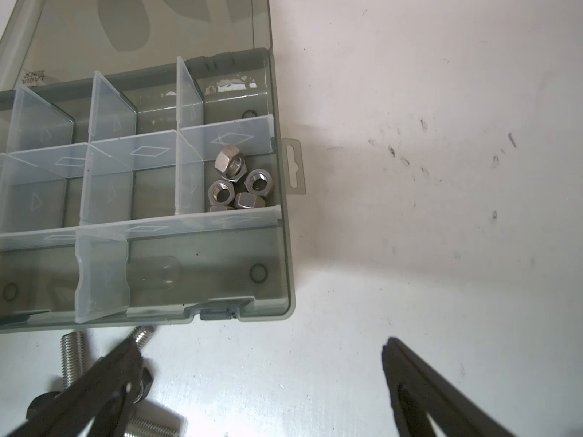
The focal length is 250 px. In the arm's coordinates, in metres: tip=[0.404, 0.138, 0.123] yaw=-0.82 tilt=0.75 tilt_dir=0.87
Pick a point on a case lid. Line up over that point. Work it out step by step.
Case lid: at (138, 37)
Going straight down, the gripper lands at: (272, 322)
Offset right in the picture ~ -0.157 m
Offset up in the picture ~ 0.293 m
Picture right, in the arm's axes = (cos(yaw), sin(yaw)) = (cos(-0.82), sin(-0.82)) = (0.682, -0.731)
Picture up, in the arm's axes = (-sin(yaw), cos(yaw)) = (0.731, 0.682)
Move = offset right * picture right + offset up * picture up = -0.157 * (0.682, -0.731) + 0.293 * (0.731, 0.682) = (0.107, 0.315) m
New position = tip + move = (0.404, 0.138) + (0.107, 0.315) = (0.511, 0.453) m
Length of the move = sqrt(0.107**2 + 0.315**2) = 0.333 m
Already lined up (within 0.02 m)? 0.333 >= 0.02, so no
